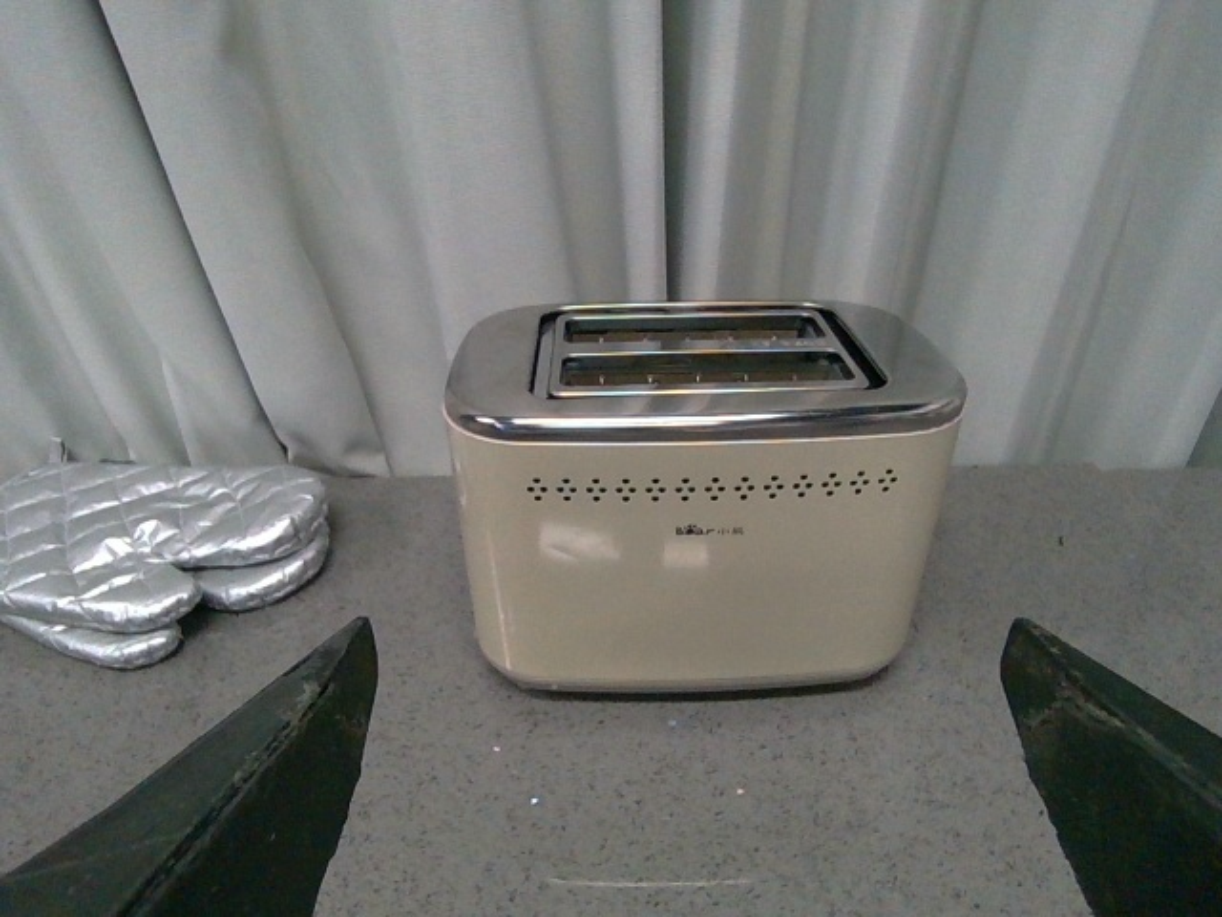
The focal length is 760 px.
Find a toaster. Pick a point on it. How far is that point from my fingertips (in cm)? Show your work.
Where the fingertips would meet: pixel (671, 638), depth ≈ 10.0 cm
Toaster: pixel (703, 507), depth ≈ 35.1 cm
Forward = object depth - fingertip depth = 35.1 - 10.0 = 25.1 cm
Right of the fingertips ≈ 3.4 cm
Down from the fingertips ≈ -0.4 cm
Distance = sqrt(forward^2 + right^2 + down^2) = sqrt(25.1^2 + 3.4^2 + (-0.4)^2) = 25.3 cm
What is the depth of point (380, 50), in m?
0.481
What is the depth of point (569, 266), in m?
0.563
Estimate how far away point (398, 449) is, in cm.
64.8
